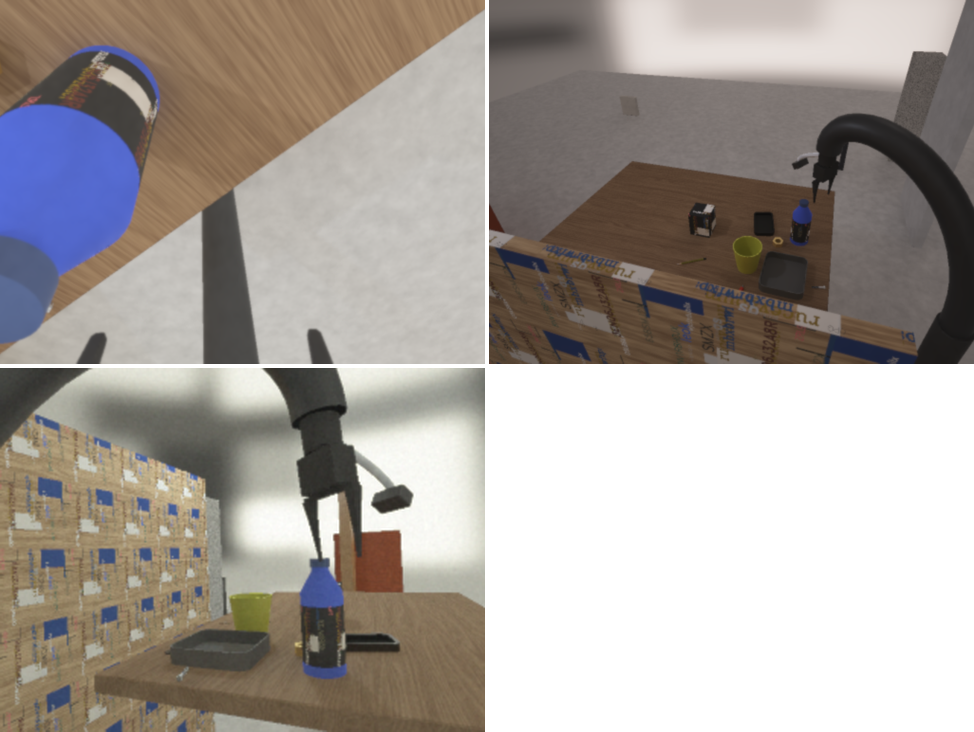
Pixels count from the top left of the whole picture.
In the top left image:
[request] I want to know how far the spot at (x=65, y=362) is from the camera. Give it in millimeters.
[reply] 1494 millimeters
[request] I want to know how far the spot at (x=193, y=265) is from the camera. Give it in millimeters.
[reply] 1272 millimeters
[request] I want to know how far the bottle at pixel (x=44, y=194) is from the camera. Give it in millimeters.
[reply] 114 millimeters
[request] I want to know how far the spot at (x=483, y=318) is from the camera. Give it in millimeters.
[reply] 1636 millimeters
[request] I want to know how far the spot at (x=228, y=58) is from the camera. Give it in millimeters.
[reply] 233 millimeters
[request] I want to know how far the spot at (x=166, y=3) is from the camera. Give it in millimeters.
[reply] 212 millimeters
